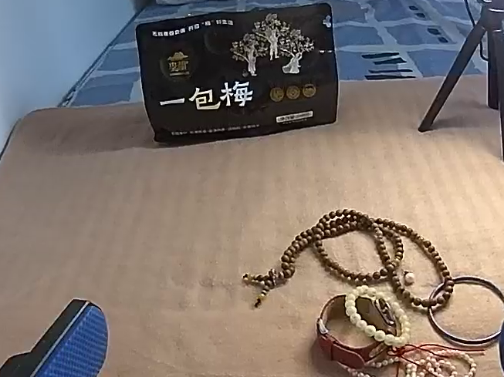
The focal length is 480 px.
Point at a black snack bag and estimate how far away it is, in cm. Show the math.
Location: (255, 70)
Edge pixels: (141, 82), (336, 64)
Span in the image = √((336 − 141)² + (82 − 64)²) = 196 px
Physical span ≈ 23.9 cm
Depth = focal length × physical span ÷ span in the image = 480 × 23.9 ÷ 196 = 58.5 cm
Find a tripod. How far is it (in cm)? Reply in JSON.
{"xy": [490, 25], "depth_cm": 49.4}
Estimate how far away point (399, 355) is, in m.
0.33
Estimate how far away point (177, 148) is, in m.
0.58
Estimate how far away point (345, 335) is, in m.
0.35
